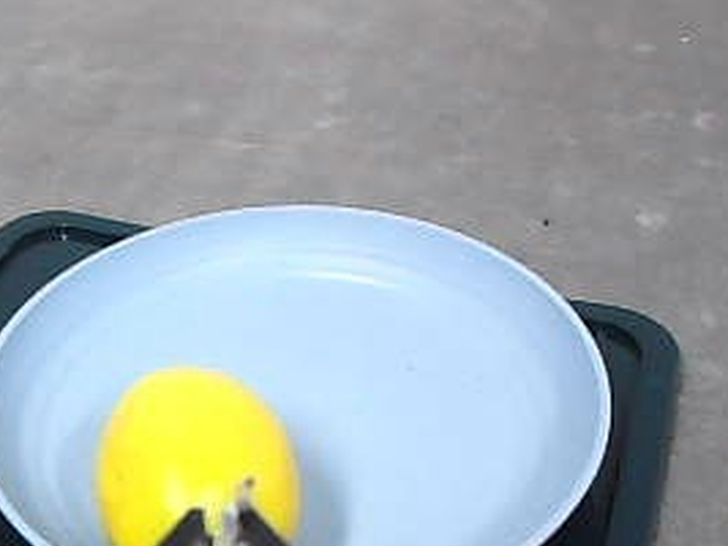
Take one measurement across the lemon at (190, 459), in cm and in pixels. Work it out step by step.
Physical size ≈ 5.5 cm
Opposite edges: (95, 478), (291, 440)
Size in the image = √((291 − 95)² + (478 − 440)²) = 200 px
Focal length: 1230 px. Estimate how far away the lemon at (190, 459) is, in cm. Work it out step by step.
Depth = focal length × physical size / size in the image = 1230 × 5.5 / 200 = 33.8 cm
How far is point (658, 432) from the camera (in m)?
0.396
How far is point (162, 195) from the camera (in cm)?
54.2
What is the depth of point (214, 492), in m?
0.323
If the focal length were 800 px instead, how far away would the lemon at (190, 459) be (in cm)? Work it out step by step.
Depth = focal length × physical size / size in the image = 800 × 5.5 / 200 = 22.0 cm
